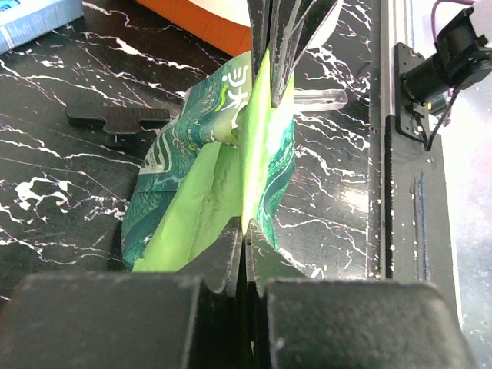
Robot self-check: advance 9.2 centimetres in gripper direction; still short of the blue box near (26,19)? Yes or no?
yes

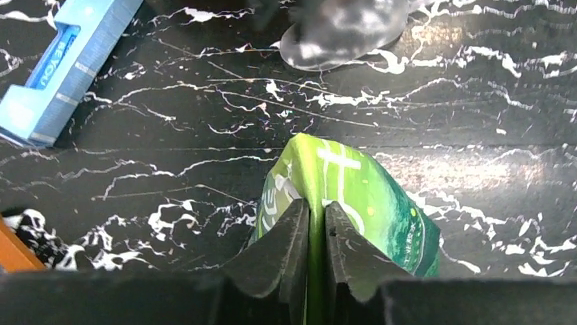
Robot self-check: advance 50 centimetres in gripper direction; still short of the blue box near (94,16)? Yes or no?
no

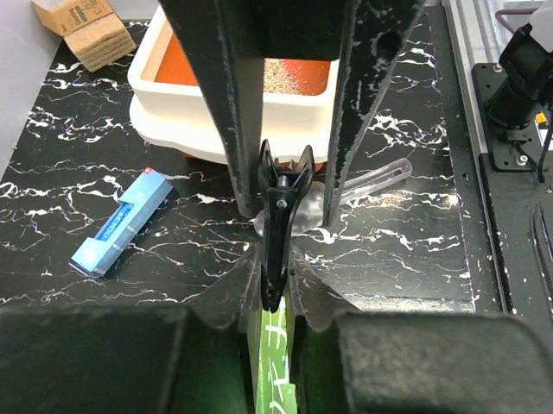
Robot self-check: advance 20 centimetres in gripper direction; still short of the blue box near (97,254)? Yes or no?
no

